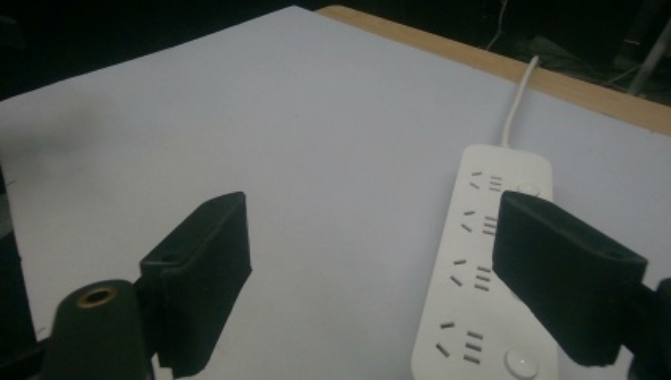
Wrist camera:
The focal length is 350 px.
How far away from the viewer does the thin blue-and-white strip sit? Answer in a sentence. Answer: There isn't a thin blue-and-white strip in this view.
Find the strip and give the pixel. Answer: x=462, y=262
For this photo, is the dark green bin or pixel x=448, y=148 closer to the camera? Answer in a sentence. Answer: I can't see the dark green bin here.
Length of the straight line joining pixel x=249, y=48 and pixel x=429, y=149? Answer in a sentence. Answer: Measured in 3D, the distance from pixel x=249, y=48 to pixel x=429, y=149 is 13.8 in.
